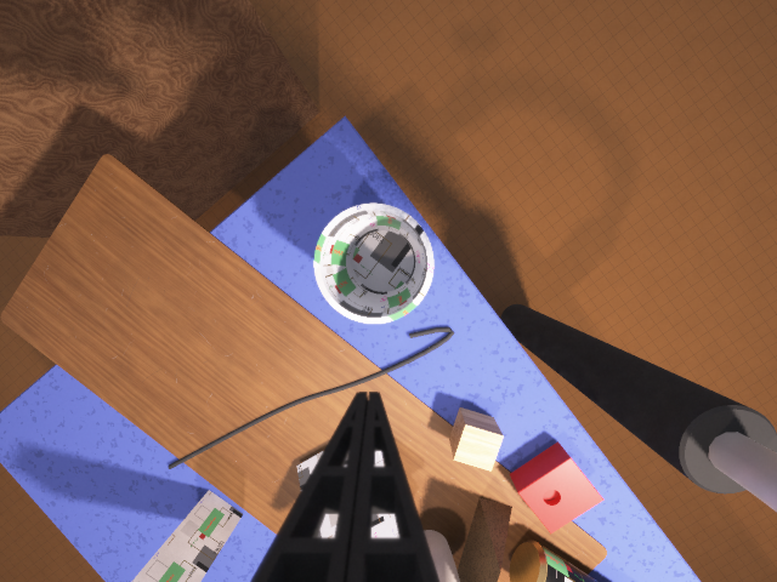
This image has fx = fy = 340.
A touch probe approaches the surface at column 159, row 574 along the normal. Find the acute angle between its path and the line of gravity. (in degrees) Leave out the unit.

90

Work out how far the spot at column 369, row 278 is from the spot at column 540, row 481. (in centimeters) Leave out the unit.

25.7

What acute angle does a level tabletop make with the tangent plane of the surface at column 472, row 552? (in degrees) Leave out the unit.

90

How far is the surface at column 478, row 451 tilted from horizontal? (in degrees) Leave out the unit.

0

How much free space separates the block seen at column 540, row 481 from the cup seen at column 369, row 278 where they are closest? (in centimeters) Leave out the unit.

21.7

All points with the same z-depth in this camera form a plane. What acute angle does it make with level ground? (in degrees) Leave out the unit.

7

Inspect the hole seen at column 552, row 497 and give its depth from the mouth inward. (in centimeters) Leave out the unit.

0.7

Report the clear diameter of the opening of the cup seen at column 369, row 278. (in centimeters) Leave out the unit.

7.8

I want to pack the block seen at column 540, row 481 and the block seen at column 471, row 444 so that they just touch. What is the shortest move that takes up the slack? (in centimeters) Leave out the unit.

3.9

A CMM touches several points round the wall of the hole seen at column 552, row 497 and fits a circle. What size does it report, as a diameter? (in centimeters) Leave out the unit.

1.7

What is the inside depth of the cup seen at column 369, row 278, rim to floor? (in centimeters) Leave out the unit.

9.5

